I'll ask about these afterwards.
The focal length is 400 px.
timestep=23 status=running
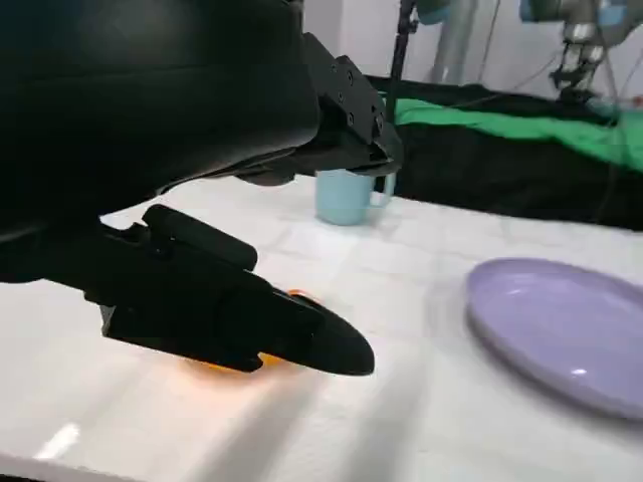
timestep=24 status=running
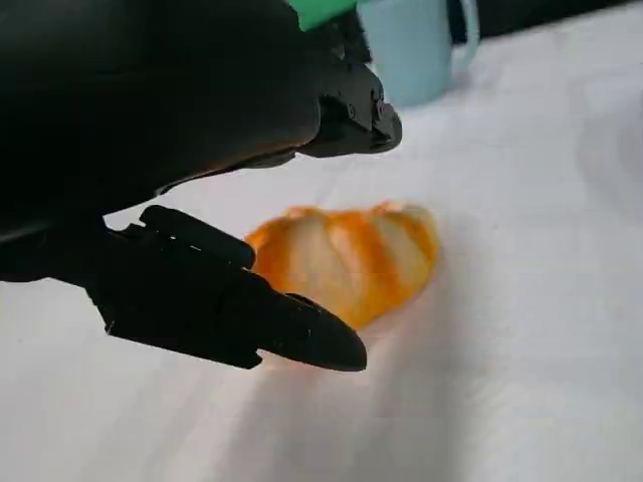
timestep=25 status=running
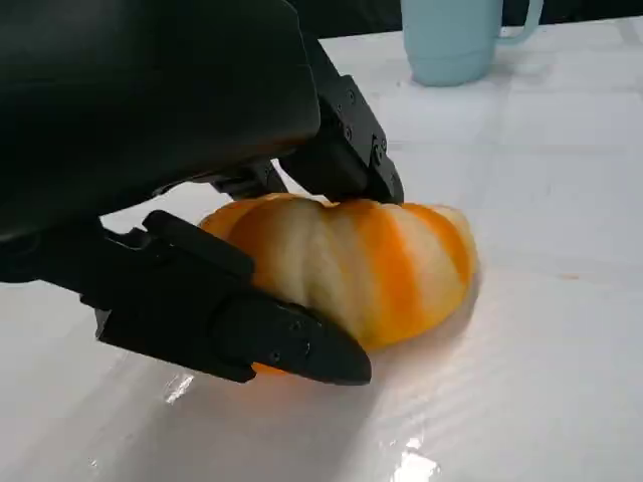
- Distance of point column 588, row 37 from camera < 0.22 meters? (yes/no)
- no
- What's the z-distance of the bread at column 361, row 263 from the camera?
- 0.127 meters
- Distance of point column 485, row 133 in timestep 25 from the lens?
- 0.244 meters
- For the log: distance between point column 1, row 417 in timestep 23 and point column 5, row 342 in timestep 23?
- 0.071 meters
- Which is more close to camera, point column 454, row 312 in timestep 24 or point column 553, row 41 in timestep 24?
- point column 454, row 312 in timestep 24
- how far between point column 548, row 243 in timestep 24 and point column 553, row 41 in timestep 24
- 0.410 meters
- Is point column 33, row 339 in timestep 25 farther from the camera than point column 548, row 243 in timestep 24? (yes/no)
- no
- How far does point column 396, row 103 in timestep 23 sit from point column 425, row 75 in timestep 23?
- 1.036 meters
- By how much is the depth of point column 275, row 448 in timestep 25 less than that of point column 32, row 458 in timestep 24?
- 0.084 meters
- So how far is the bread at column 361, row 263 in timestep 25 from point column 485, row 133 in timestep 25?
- 0.165 meters
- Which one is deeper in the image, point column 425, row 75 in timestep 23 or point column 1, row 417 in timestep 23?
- point column 425, row 75 in timestep 23
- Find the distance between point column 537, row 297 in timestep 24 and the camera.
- 0.188 meters
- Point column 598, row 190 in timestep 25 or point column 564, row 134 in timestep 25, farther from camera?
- point column 564, row 134 in timestep 25
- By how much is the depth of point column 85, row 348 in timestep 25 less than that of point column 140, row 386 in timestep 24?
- 0.048 meters
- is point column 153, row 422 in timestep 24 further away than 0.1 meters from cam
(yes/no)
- yes
